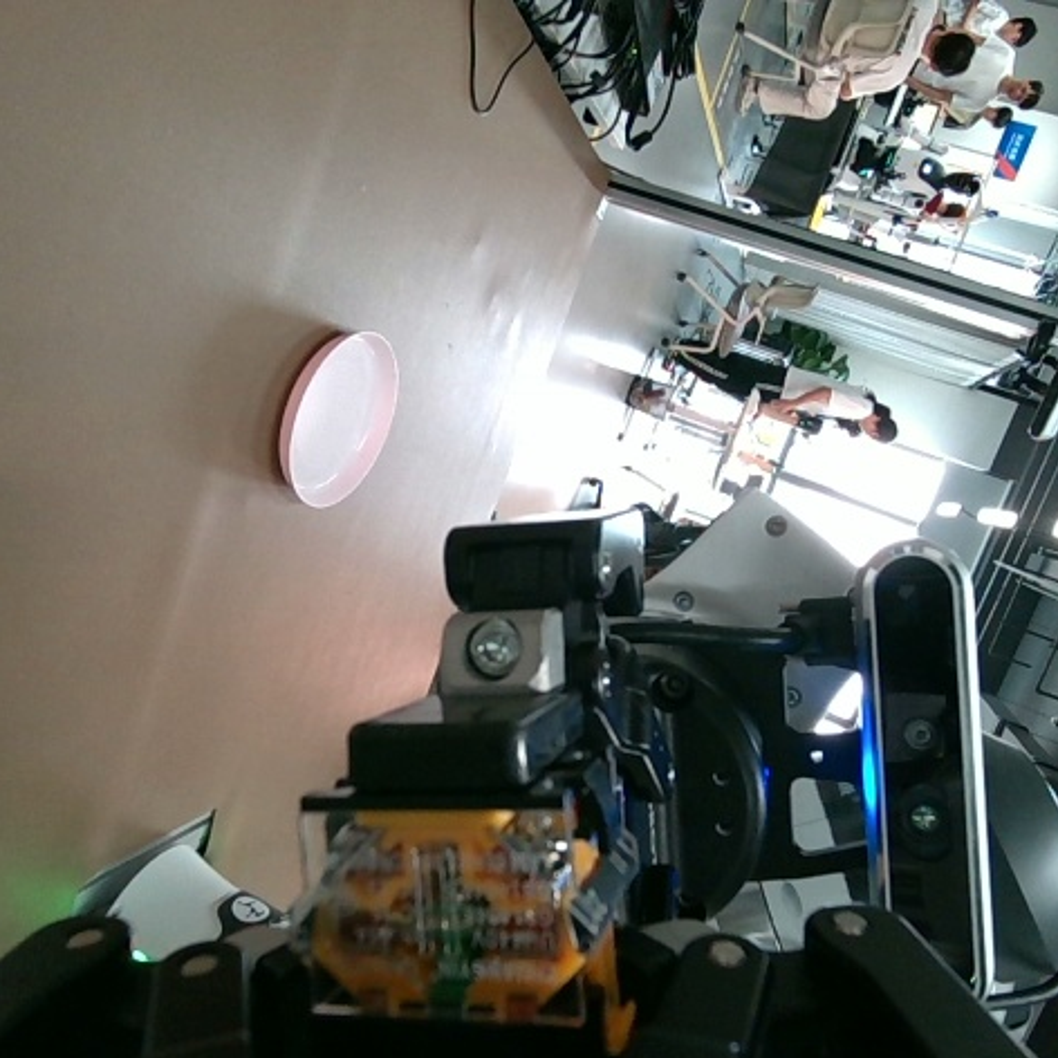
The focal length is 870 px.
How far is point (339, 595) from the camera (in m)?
1.05
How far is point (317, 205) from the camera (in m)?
0.72
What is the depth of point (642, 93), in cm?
123.7
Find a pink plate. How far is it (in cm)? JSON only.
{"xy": [344, 397], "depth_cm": 87.0}
